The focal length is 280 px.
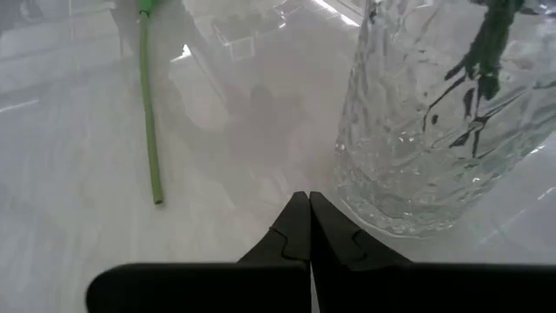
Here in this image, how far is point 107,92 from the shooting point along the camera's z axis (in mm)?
184

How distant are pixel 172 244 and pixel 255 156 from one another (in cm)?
5.9

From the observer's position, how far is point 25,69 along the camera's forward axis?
0.653ft

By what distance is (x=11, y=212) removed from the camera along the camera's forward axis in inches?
5.06

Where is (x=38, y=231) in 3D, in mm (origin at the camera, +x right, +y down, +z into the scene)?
(-108, 33, 123)

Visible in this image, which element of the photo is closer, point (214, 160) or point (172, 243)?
point (172, 243)

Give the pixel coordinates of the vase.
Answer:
(425, 130)

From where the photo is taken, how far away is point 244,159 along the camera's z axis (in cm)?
14.9

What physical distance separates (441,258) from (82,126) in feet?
0.657

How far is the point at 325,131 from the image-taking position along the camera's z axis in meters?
0.163

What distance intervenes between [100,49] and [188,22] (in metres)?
0.075

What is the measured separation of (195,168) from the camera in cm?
14.5

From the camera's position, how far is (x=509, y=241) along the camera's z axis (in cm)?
12.2

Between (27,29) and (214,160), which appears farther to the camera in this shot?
(27,29)

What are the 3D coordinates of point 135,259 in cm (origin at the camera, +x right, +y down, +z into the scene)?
(-6.1, 4.2, 11.6)

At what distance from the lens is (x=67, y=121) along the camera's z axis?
16.7 centimetres

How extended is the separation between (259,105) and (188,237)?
0.299ft

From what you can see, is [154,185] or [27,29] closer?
[154,185]
